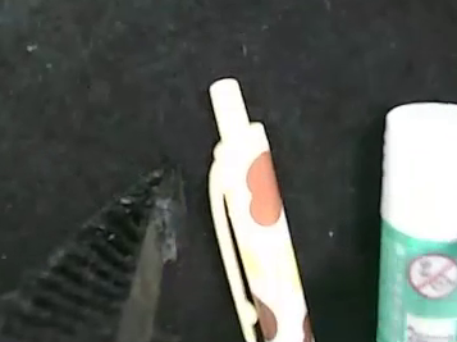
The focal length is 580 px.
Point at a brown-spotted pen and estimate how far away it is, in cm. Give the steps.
Pixel: (263, 283)
Opposite edges: (223, 263), (292, 247)
Size in the image = sqrt((292 - 223)^2 + (263 - 247)^2) = 71 px
Physical size: about 1.6 cm
Depth = focal length * physical size / size in the image = 580 * 1.6 / 71 = 13.1 cm
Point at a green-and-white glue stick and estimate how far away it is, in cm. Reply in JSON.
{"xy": [429, 245], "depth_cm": 11.3}
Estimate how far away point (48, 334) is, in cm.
8.6
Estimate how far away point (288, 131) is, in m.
0.120
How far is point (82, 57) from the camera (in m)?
0.113
